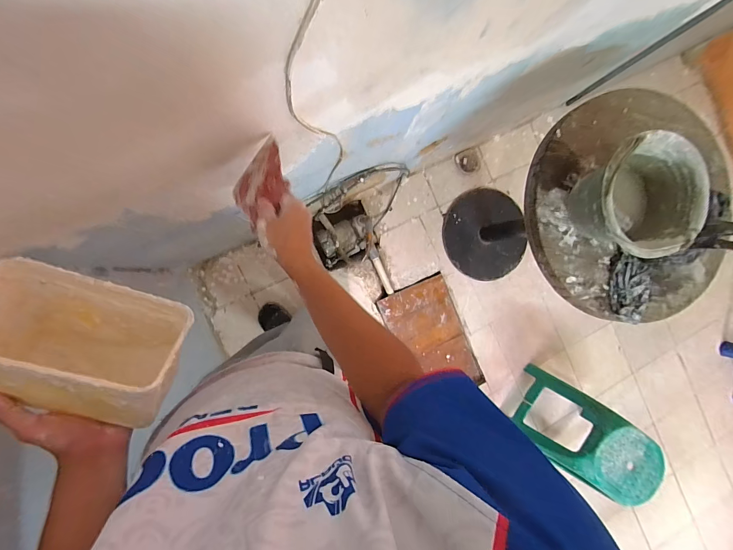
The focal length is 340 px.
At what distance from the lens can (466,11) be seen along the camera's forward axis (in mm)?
439

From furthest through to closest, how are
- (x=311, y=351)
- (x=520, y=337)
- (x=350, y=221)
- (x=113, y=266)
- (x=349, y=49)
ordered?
(x=520, y=337) → (x=350, y=221) → (x=113, y=266) → (x=311, y=351) → (x=349, y=49)

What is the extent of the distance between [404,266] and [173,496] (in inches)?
51.23

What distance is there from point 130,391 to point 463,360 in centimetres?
143.7

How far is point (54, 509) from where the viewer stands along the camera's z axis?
0.355 m

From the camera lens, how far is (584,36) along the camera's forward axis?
77.7cm

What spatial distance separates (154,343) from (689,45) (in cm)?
248.8

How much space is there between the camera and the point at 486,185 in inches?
62.67

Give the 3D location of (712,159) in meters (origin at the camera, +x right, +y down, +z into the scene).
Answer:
(0.930, -0.311, 0.912)

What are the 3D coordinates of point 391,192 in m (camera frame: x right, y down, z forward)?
(0.107, -0.357, 1.477)

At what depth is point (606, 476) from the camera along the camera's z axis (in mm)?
1142

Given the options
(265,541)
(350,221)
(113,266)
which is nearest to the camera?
(265,541)

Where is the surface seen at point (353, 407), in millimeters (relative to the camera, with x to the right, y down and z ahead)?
(-17, 172, 440)

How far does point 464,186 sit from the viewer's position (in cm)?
153.2

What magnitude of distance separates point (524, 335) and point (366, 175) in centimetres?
112.1

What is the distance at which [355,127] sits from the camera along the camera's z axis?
66.5 cm

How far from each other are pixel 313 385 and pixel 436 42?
50.8 centimetres

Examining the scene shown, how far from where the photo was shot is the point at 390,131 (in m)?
0.797

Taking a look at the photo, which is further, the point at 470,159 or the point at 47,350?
the point at 470,159

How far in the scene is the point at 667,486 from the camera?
1.743m

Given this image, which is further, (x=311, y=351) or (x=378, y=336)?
(x=311, y=351)

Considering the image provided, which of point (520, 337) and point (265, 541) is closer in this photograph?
point (265, 541)

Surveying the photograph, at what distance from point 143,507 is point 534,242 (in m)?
0.861
